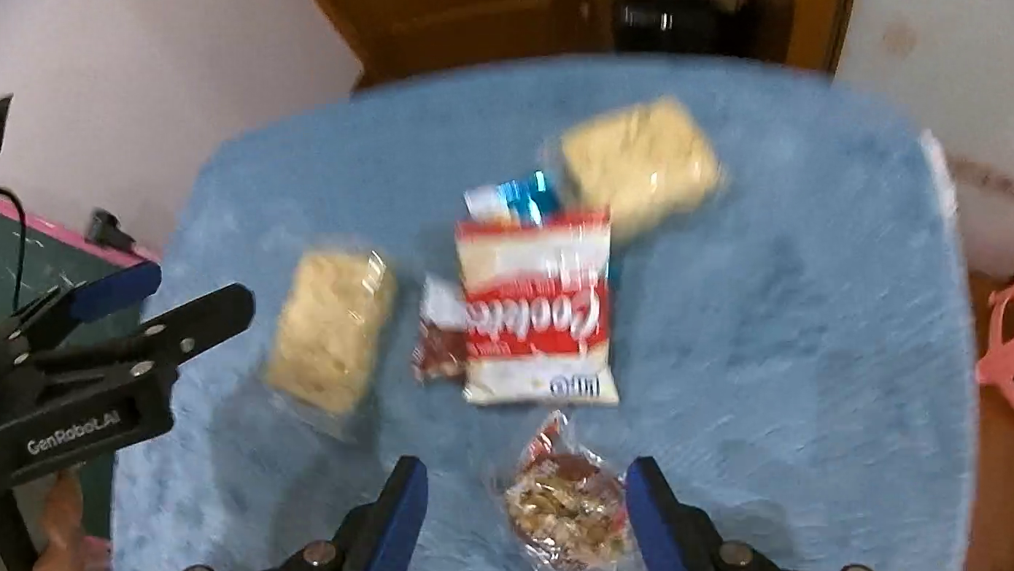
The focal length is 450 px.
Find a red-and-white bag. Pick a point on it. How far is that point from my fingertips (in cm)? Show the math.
Where the fingertips would meet: pixel (529, 471), depth ~ 12.9 cm
Red-and-white bag: pixel (534, 283), depth ~ 18.3 cm
Ahead = object depth - fingertip depth = 18.3 - 12.9 = 5.4 cm
Right of the fingertips ~ 0.2 cm
Down from the fingertips ~ -6.3 cm
Straight-line distance = sqrt(ahead**2 + right**2 + down**2) = sqrt(5.4**2 + 0.2**2 + (-6.3)**2) = 8.3 cm
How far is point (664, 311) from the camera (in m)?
0.197
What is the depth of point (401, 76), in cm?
134.9
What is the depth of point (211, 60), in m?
0.743
